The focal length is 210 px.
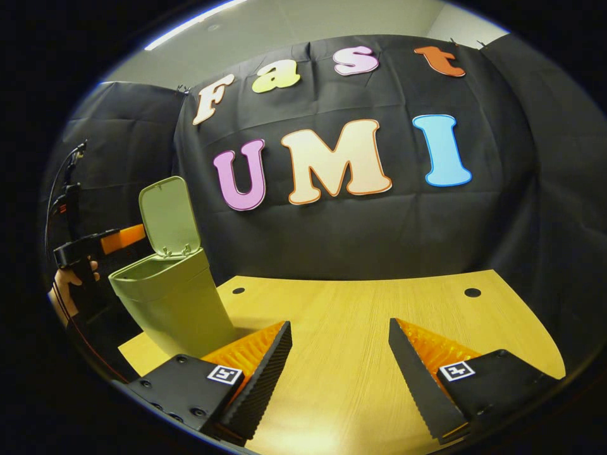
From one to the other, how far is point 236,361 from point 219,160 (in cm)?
93.3

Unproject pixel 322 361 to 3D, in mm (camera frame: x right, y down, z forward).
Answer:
(24, 323, 340)

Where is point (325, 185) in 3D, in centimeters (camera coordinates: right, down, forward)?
(7.4, -16.4, 67.4)

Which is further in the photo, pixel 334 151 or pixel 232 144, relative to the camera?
pixel 232 144

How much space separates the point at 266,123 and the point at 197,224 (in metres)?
0.657

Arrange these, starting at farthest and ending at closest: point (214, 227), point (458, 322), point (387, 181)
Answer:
point (214, 227), point (387, 181), point (458, 322)

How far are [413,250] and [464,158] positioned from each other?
1.331 feet

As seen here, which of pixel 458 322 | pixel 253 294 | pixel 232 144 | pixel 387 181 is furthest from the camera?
pixel 232 144

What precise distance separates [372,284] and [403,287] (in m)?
0.111

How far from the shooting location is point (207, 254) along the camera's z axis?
987 mm

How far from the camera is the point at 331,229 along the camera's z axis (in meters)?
0.696

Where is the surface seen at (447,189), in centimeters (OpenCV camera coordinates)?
(45.1, -14.4, 51.2)

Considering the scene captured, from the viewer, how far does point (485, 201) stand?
0.456 metres

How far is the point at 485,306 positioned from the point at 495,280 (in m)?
0.168

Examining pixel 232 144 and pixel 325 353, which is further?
pixel 232 144

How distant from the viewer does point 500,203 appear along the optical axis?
0.430 m

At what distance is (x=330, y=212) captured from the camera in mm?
686

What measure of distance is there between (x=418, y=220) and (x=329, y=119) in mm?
511

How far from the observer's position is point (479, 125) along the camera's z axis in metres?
0.407

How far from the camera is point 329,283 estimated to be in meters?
0.698

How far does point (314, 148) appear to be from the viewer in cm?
66.4

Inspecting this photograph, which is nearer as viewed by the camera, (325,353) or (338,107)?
(325,353)

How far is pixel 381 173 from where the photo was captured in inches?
23.32
